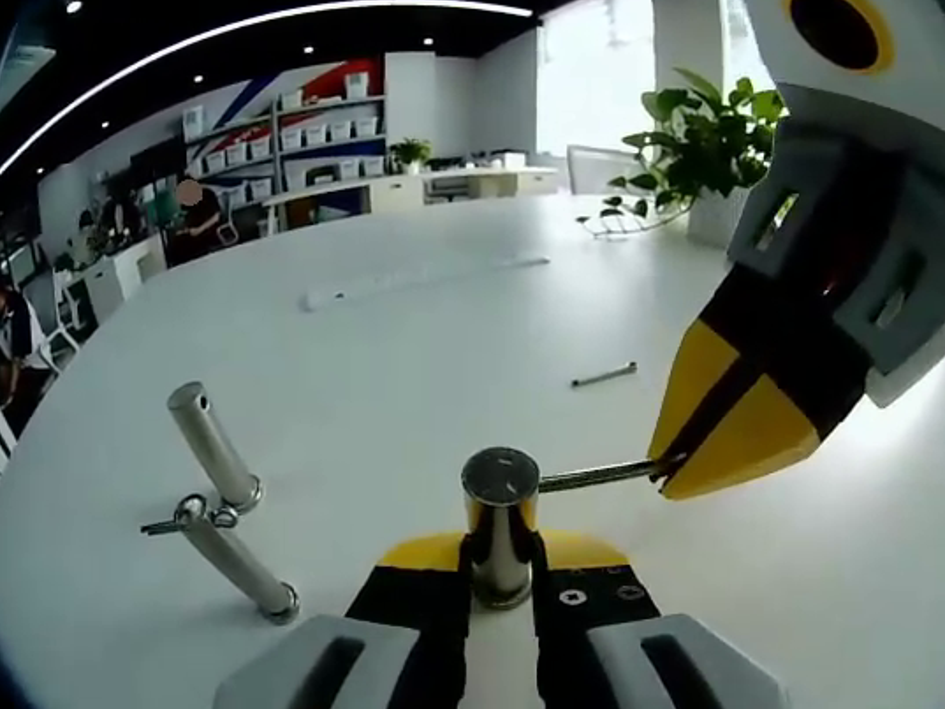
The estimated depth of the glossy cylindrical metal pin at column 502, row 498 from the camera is 86 millimeters.
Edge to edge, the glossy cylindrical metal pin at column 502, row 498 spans 17 millimeters.
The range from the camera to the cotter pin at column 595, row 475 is 96 millimeters.
